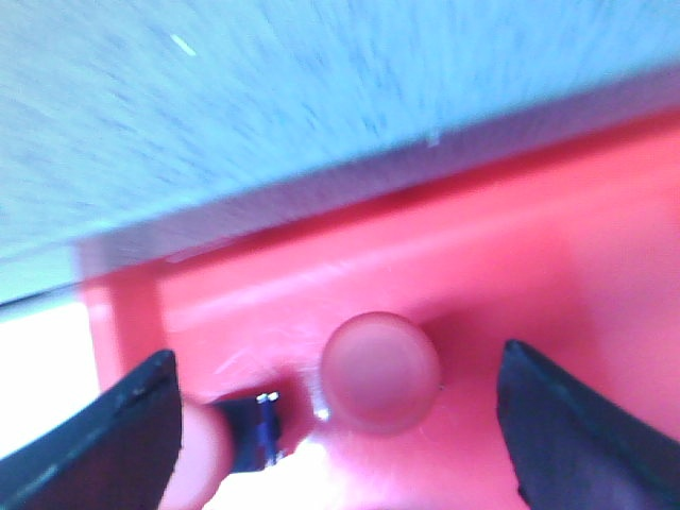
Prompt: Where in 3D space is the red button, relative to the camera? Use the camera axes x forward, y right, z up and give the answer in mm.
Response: (164, 14, -40)

